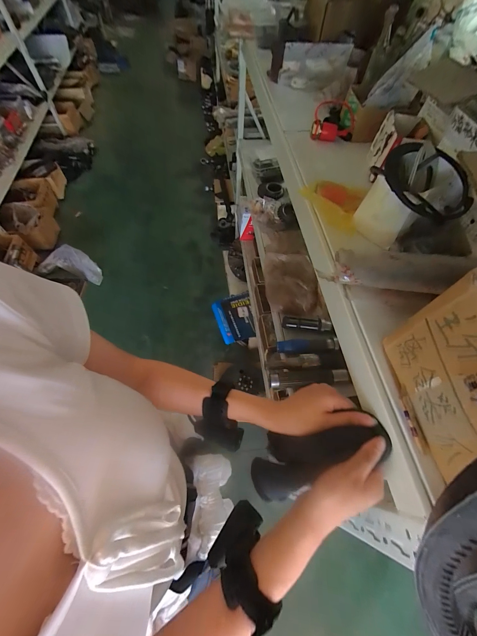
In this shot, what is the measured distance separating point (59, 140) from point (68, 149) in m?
0.099

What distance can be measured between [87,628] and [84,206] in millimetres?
2207

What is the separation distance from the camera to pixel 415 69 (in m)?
0.438

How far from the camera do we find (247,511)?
1.015ft

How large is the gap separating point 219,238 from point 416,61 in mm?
1435

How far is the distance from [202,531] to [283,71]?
0.925m

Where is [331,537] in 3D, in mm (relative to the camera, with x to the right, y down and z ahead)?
(457, 1081, 1270)

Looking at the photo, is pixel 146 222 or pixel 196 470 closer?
pixel 196 470

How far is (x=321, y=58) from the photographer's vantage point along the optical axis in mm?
560

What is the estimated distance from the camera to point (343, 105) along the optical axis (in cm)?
51.8

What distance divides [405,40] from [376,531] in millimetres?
790

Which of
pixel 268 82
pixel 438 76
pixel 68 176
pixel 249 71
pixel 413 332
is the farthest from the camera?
pixel 68 176

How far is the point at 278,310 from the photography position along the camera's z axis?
2.466 feet

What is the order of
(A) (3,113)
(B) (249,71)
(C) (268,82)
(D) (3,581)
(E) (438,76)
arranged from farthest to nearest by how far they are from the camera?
(A) (3,113), (B) (249,71), (C) (268,82), (E) (438,76), (D) (3,581)

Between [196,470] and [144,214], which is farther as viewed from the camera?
[144,214]

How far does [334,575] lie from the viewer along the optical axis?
46.87 inches

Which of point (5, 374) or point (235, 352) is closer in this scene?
point (5, 374)

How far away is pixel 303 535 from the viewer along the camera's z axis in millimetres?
249

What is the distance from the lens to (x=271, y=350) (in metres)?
1.035

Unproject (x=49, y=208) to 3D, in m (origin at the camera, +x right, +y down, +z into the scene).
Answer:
(-1.177, -0.679, 1.605)

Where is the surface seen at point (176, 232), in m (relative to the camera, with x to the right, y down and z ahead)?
(-0.456, -0.631, 1.907)

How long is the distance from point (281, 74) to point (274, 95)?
0.105 meters

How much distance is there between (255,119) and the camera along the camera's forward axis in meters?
1.176
